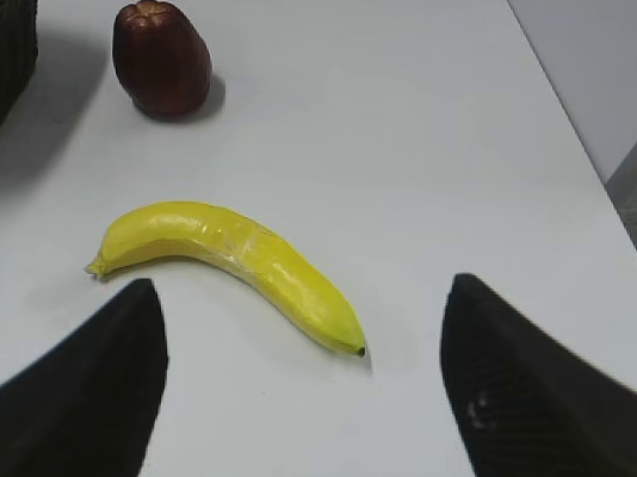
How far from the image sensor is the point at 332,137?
1.445 ft

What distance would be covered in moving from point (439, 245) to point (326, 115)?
0.141 metres

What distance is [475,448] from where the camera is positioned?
10.6 centimetres

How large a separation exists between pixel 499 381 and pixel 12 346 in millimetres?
325

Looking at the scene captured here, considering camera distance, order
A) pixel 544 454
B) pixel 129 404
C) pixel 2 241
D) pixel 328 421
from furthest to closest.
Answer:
pixel 2 241, pixel 328 421, pixel 129 404, pixel 544 454

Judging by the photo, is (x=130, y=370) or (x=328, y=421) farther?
(x=328, y=421)

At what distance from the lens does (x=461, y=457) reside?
0.317m

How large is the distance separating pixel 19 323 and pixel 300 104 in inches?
9.86

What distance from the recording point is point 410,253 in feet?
1.266

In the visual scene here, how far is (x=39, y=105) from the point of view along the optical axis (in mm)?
450

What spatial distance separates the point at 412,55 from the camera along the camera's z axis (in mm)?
495

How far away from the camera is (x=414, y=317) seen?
1.183ft

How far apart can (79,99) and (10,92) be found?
0.048 metres

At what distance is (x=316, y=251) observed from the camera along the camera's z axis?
0.385 metres

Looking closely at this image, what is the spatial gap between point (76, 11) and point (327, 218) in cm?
31.8

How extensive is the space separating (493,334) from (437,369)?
259mm

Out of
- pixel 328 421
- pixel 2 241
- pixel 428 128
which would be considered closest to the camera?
pixel 328 421

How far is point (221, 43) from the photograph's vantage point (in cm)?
49.8

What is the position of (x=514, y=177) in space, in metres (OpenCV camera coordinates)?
(0.142, -0.045, 0.424)

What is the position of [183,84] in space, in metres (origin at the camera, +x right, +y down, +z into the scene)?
(-0.099, -0.113, 0.420)

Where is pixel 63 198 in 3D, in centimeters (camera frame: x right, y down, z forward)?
(-17.5, -2.8, 40.2)

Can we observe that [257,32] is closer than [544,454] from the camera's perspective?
No
